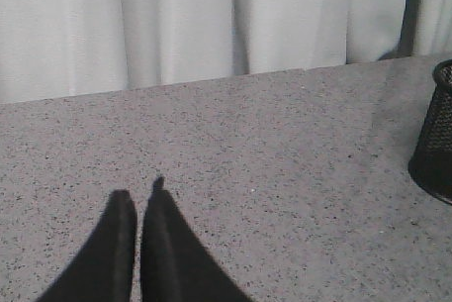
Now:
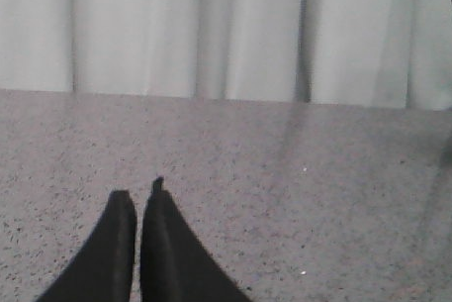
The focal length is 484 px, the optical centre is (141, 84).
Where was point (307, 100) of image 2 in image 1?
[245, 71]
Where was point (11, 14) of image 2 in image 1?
out of view
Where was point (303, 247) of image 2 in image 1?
out of view
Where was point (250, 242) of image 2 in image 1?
out of view
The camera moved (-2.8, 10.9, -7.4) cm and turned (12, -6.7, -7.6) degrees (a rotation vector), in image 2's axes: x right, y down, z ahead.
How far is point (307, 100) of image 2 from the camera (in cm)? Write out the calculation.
Same point in image 1: (245, 71)
Lens distortion: small
Corrected for the turn = (245, 71) rotated by (-12, 6.7, 7.6) degrees = (303, 193)
Disparity in y = 193 - 100 = 93 px
Pixels from centre = 193 - 84 = 109 px
Depth = (focal length · move down - pixels from centre · move ahead) / disparity = (484 · 10.9 - 109 · (-7.4)) / 93 = (5275.6 - (-806.6)) / 93 = 6082.2 / 93 = 65.4 cm
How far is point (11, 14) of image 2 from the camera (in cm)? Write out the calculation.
Same point in image 1: out of view, so can't triangulate
Depth by eye ≈ 57.9 cm
